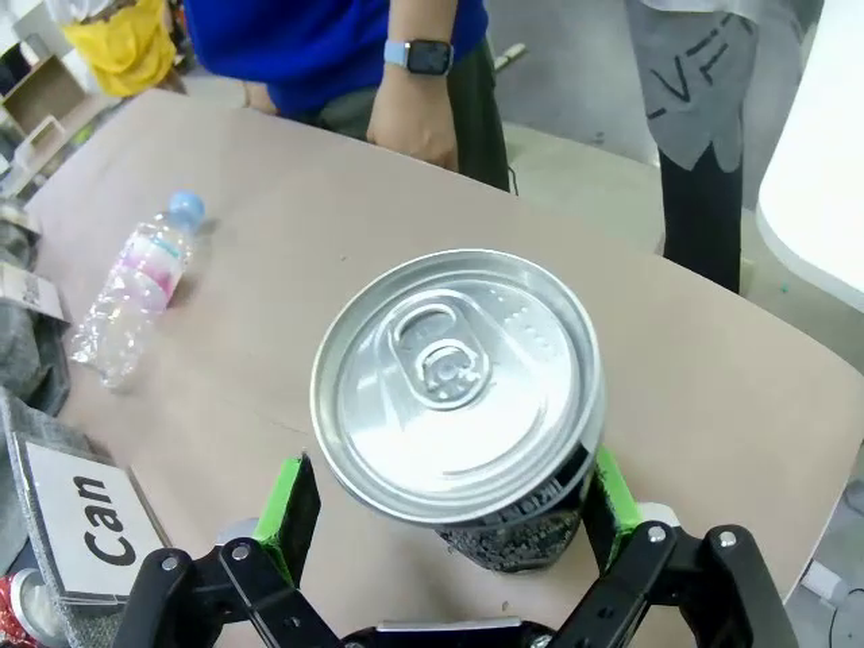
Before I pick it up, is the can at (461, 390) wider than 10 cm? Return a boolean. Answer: false
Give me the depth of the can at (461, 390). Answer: 8.5 cm
